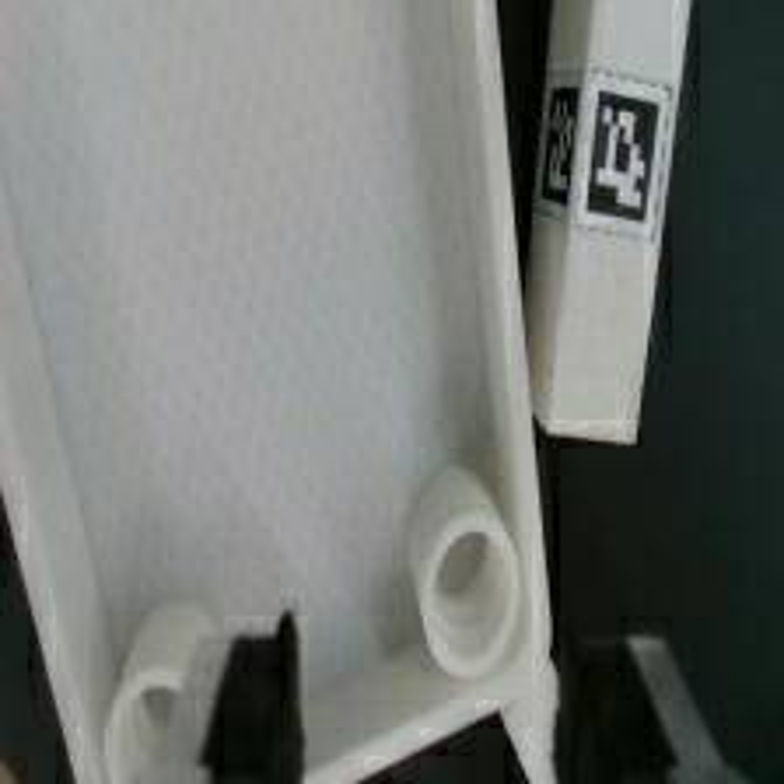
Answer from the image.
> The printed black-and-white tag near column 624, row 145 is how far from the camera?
17.2 cm
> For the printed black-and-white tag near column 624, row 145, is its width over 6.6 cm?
no
